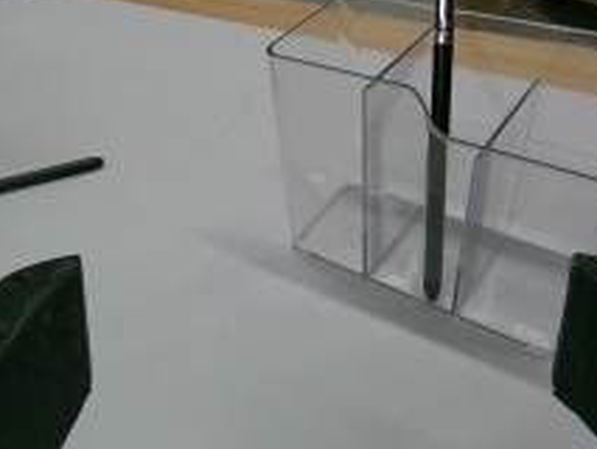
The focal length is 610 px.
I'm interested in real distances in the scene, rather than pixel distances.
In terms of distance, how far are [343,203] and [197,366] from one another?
8.9 centimetres

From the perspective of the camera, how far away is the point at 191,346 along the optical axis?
0.828ft

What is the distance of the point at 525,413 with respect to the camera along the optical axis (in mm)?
219

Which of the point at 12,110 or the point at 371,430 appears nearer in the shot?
the point at 371,430

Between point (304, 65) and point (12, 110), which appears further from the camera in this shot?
point (12, 110)

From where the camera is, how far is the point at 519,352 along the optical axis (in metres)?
0.239

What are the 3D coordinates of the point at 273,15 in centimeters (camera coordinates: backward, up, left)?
(-54.3, 18.3, 2.3)

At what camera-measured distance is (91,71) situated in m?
0.452

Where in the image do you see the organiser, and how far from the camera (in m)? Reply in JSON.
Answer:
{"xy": [575, 124], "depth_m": 0.233}

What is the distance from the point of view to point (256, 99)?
398 millimetres

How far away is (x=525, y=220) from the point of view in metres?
0.203

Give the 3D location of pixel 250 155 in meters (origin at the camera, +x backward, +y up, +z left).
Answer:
(-0.352, 0.039, 0.028)

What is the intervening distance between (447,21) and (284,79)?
65 mm

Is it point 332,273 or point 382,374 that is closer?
point 382,374

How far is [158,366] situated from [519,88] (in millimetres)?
181

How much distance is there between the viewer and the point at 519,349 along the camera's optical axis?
0.785ft

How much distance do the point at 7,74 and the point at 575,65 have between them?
40.7 cm

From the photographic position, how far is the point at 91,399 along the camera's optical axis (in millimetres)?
236
